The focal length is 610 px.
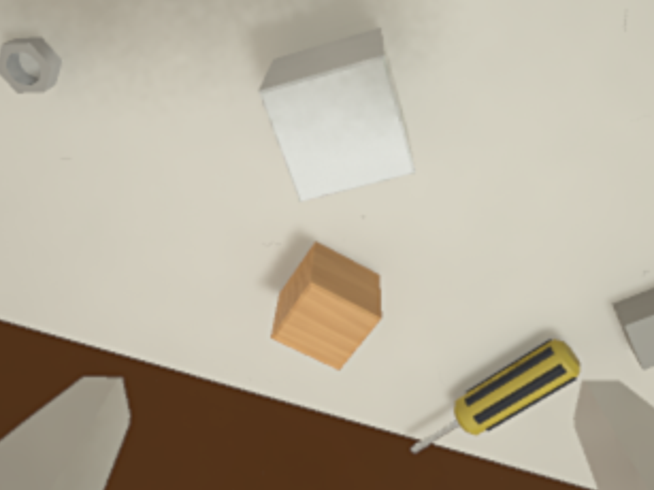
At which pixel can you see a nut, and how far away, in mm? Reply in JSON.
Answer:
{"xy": [20, 75], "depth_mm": 247}

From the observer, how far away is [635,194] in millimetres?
267

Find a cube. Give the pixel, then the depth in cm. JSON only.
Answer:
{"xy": [337, 116], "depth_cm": 20.9}

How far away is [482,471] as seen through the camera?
70.0 cm

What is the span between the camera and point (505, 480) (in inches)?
27.65

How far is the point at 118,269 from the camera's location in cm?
30.1

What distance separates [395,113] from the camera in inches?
8.15

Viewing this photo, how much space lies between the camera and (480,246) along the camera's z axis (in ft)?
0.933

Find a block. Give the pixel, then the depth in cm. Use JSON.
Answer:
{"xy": [327, 307], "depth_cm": 26.3}

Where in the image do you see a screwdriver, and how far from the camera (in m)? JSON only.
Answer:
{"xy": [512, 390], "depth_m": 0.306}

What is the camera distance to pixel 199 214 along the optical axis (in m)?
0.283
